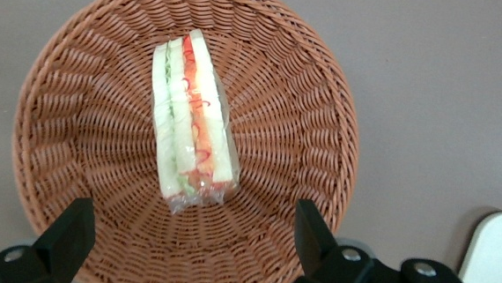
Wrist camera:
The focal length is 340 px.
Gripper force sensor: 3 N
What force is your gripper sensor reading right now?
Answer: My gripper force sensor reads 3 N.
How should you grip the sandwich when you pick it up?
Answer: Gently, without squashing it
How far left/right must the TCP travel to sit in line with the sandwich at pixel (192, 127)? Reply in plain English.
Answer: Close to 0.008 m left.
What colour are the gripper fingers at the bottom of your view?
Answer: The gripper fingers are black.
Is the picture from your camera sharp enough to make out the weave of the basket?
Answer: Yes, the weave is clear
